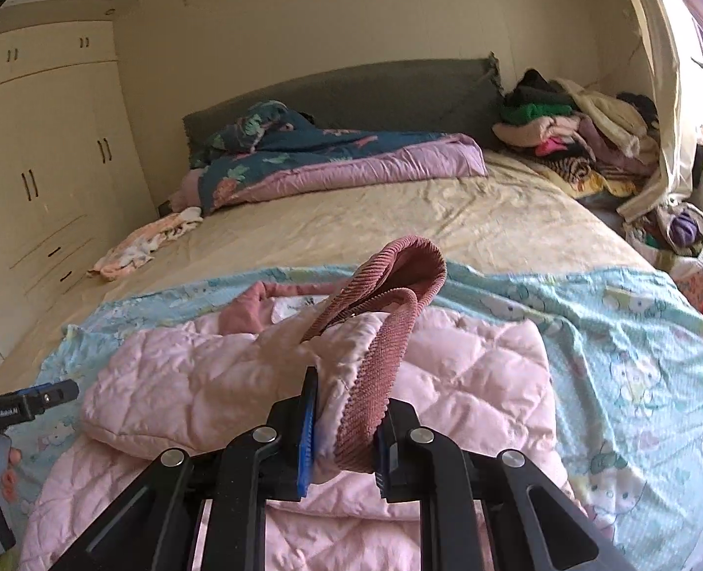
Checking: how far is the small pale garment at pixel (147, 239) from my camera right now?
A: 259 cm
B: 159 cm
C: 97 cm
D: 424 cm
C: 97 cm
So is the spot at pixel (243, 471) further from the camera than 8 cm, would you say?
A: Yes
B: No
B: No
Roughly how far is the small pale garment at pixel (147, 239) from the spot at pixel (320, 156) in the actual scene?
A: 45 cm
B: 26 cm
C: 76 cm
C: 76 cm
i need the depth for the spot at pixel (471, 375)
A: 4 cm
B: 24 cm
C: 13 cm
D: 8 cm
B: 24 cm
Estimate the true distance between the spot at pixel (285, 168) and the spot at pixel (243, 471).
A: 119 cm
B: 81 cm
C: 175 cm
A: 119 cm
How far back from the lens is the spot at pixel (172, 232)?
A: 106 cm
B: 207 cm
A: 106 cm
